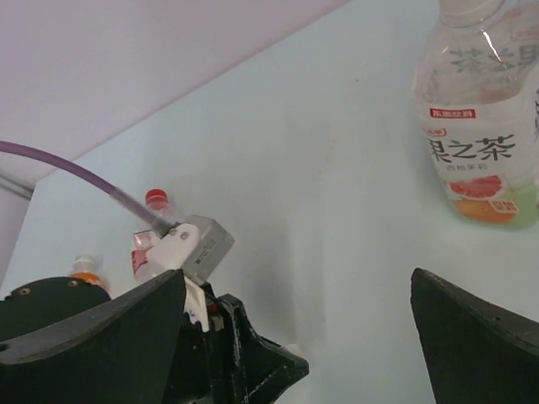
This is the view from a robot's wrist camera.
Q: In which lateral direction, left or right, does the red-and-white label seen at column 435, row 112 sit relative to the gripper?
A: right
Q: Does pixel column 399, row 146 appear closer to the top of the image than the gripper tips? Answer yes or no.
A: yes
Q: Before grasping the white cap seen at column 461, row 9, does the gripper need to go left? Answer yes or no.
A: no
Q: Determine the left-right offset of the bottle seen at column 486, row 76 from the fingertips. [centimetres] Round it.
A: right by 10 centimetres
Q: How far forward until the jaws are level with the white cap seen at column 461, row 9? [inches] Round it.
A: ~5 inches
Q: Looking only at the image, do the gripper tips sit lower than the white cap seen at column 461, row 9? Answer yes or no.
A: yes
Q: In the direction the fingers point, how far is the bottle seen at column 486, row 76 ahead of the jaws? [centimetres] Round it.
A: ~12 centimetres
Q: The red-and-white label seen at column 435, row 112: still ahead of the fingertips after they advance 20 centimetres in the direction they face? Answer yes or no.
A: no
